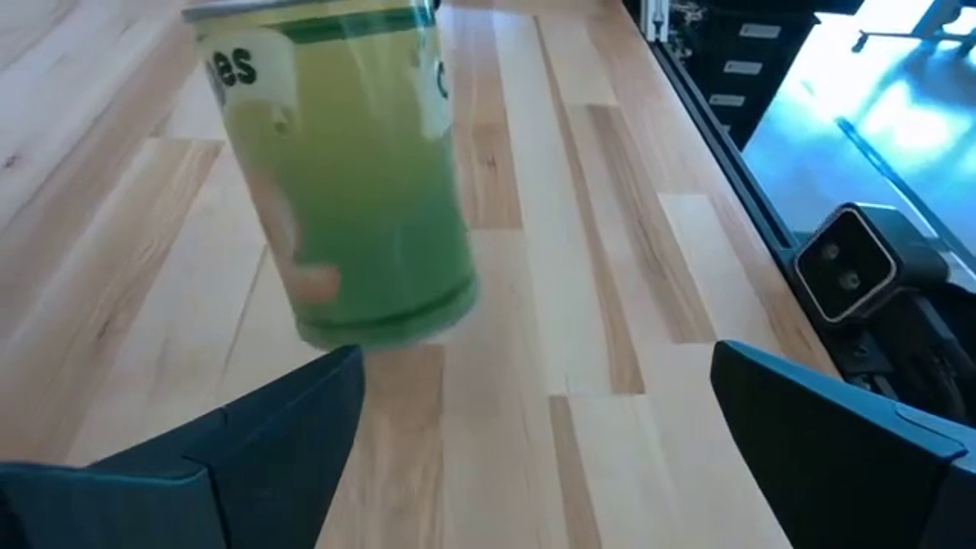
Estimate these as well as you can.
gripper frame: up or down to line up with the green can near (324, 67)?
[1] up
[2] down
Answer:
1
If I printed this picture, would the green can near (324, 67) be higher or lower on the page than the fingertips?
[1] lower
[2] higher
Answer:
2
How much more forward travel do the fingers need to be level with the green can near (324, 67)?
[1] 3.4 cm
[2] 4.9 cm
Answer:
1
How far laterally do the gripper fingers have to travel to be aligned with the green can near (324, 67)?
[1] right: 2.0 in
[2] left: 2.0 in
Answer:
2
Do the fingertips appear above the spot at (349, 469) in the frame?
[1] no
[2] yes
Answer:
2
